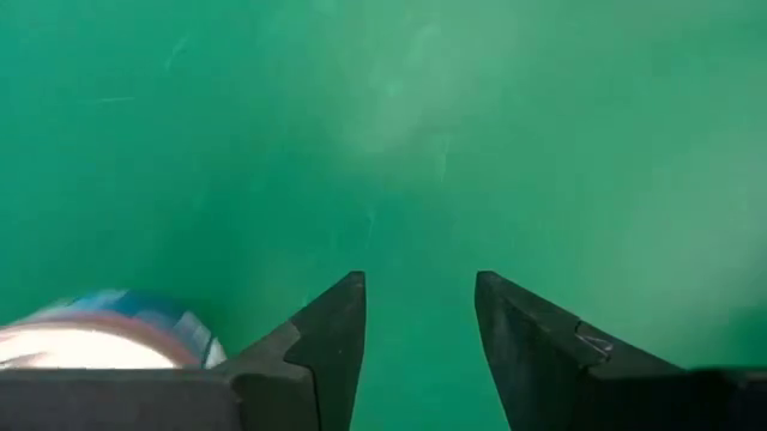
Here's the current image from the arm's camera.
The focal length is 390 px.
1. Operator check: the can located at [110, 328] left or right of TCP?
left
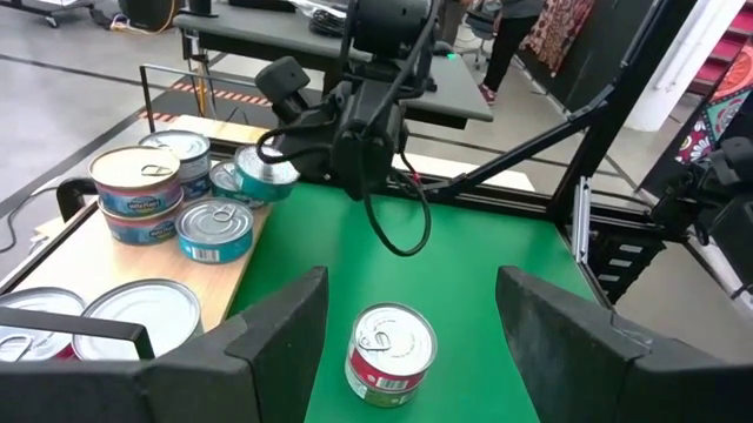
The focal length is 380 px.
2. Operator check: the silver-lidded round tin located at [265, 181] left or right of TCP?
left
